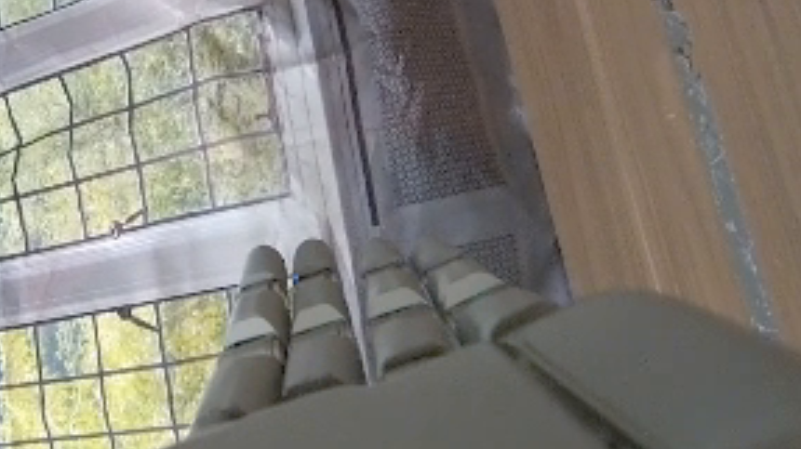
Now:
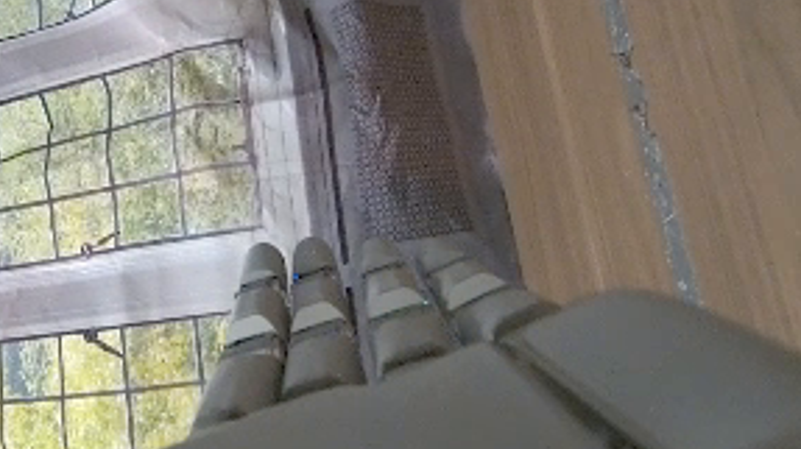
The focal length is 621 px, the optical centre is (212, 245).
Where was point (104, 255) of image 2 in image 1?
[134, 232]
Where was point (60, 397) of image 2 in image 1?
[98, 374]
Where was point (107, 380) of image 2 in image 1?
[144, 355]
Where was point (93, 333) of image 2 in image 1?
[127, 309]
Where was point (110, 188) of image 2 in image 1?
[135, 165]
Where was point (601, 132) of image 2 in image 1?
[640, 77]
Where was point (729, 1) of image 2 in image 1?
out of view
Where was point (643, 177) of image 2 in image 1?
[687, 120]
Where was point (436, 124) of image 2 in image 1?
[461, 79]
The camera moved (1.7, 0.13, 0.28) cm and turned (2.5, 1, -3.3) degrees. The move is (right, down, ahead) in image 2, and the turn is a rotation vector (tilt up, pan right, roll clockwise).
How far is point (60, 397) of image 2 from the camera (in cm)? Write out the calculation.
Match in image 1: (98, 374)
Lens distortion: small, but non-square pixels can throw off triangulation
Depth by eye: about 58.4 cm
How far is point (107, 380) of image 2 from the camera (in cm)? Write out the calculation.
Match in image 1: (144, 355)
Lens distortion: small, but non-square pixels can throw off triangulation
Depth by eye: about 56.8 cm
